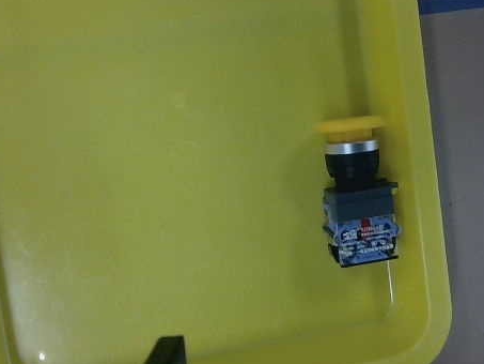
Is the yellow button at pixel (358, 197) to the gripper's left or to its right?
Right.
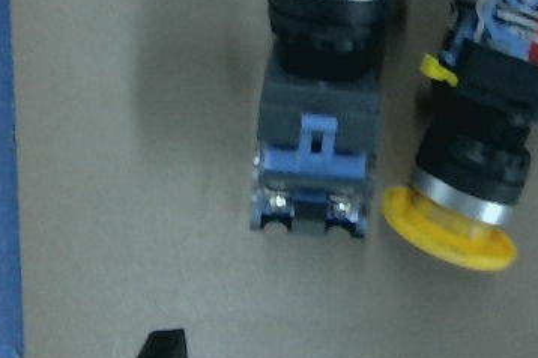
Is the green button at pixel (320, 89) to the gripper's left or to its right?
Left.
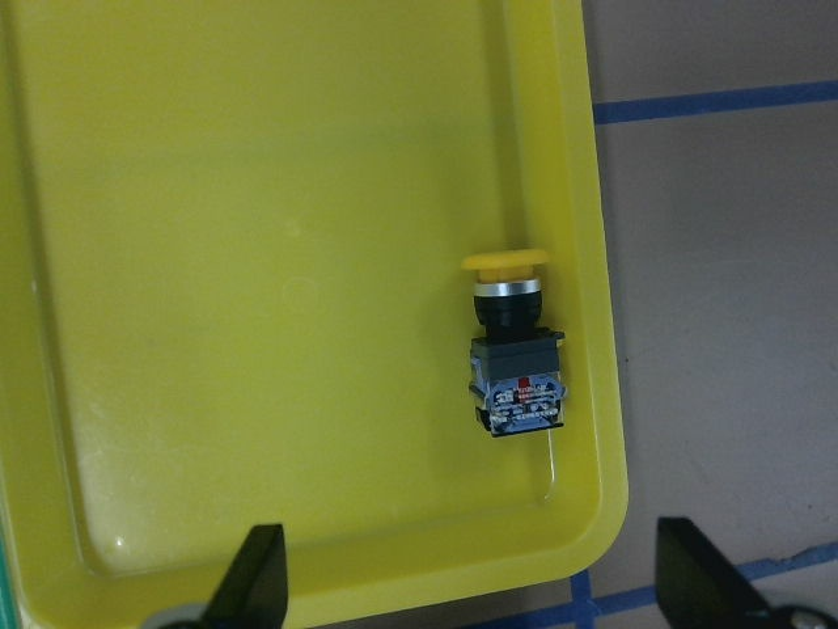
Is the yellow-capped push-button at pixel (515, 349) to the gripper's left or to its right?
Right.
